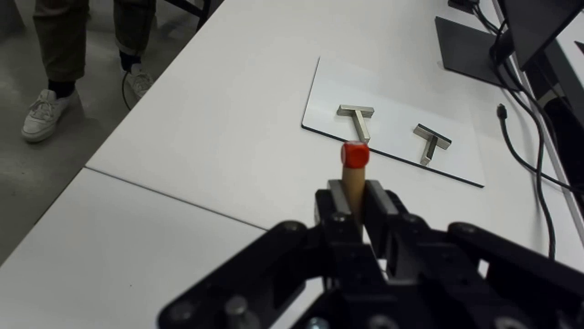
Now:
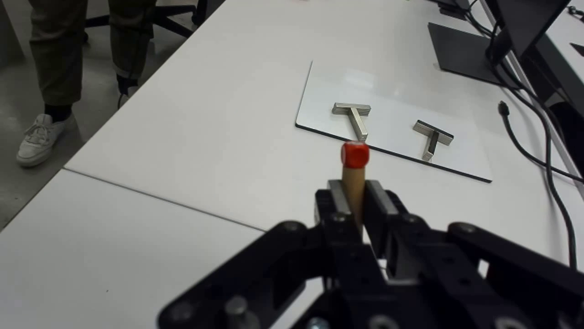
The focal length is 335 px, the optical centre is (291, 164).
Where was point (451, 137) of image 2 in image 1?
[449, 142]
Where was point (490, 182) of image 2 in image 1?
[482, 187]
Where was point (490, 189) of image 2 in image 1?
[483, 194]
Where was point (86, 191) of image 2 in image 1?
[106, 189]
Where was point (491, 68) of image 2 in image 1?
[494, 68]
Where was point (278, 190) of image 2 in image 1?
[283, 192]
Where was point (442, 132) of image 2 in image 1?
[441, 137]
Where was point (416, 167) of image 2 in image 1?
[414, 171]
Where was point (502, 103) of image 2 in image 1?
[501, 106]
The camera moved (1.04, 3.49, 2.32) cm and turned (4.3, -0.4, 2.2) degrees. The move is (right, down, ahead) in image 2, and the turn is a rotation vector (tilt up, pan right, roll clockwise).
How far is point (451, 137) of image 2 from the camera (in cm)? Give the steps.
Same point in image 1: (449, 142)
Lens distortion: small
Without the rotation = (449, 142) rotated by (-4.3, 0.4, -2.2) degrees = (451, 161)
Shift in y = 161 - 137 = 24 px
Pixels from centre = 161 - 164 = -3 px
Depth = (focal length * move down - pixels from centre * move ahead) / shift = (335 * 3.49 - (-3) * 2.32) / 24 = (1169.15 - (-6.96)) / 24 = 1176.11 / 24 = 49.0 cm
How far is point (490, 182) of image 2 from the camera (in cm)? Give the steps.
Same point in image 1: (482, 187)
Lens distortion: small
Without the rotation = (482, 187) rotated by (-4.3, 0.4, -2.2) degrees = (488, 205)
Shift in y = 205 - 182 = 23 px
Pixels from centre = 205 - 164 = 41 px
Depth = (focal length * move down - pixels from centre * move ahead) / shift = (335 * 3.49 - 41 * 2.32) / 23 = (1169.15 - 95.12) / 23 = 1074.03 / 23 = 46.7 cm
